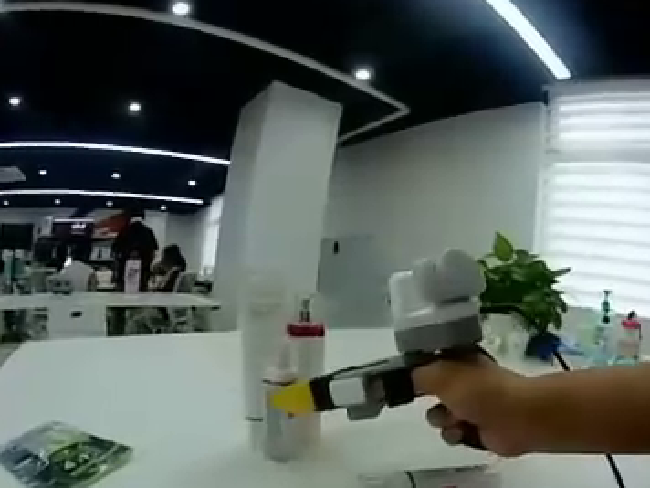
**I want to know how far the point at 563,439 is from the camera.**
About 0.19 meters

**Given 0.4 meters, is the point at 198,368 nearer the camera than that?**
No

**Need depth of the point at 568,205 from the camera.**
About 2.30 meters

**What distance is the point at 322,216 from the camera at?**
About 3.25 meters

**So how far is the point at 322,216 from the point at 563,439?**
About 3.09 meters

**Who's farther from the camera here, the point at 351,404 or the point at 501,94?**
The point at 501,94

